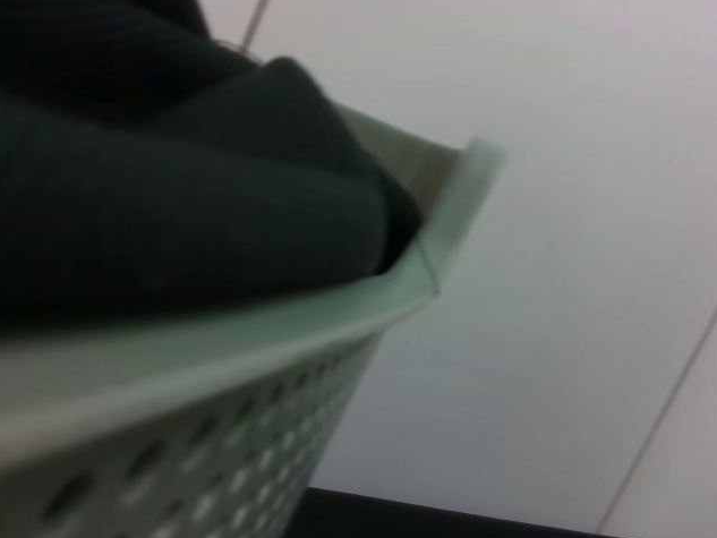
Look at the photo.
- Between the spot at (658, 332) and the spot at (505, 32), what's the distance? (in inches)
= 9.4
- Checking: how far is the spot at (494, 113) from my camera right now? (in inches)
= 15.5
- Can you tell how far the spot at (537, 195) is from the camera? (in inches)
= 16.5
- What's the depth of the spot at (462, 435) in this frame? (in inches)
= 17.7
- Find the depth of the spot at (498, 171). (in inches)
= 15.9
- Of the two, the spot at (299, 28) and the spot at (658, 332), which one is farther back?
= spot at (658, 332)
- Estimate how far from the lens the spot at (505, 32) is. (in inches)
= 15.1
